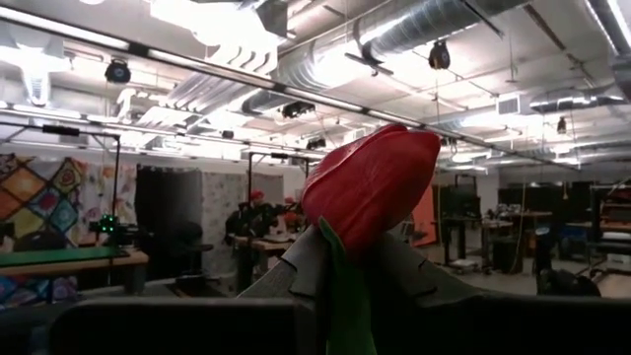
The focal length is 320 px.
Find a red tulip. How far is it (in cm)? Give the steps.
Location: (369, 180)
Edge pixels: (328, 223), (420, 132)
Span in the image = sqrt((420 - 328)^2 + (223 - 132)^2) = 129 px
Real span ≈ 3.7 cm
Distance from the camera = focal length * real span / span in the image = 320 * 3.7 / 129 = 9.2 cm
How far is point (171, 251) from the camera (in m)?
4.960
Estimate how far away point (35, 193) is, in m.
3.862
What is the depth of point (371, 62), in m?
3.396
